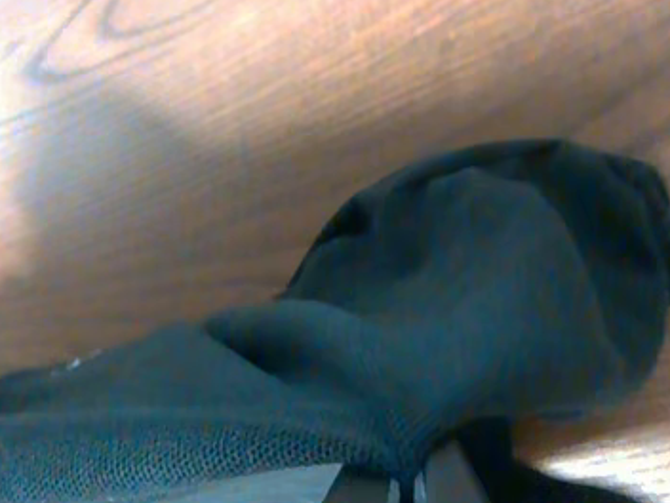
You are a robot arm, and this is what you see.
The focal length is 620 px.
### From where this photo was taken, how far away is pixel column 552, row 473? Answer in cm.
25.3

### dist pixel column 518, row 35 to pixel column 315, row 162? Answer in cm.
13.0

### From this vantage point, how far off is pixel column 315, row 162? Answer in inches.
13.8

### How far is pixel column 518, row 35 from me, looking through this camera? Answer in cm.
28.8

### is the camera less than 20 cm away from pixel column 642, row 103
nope

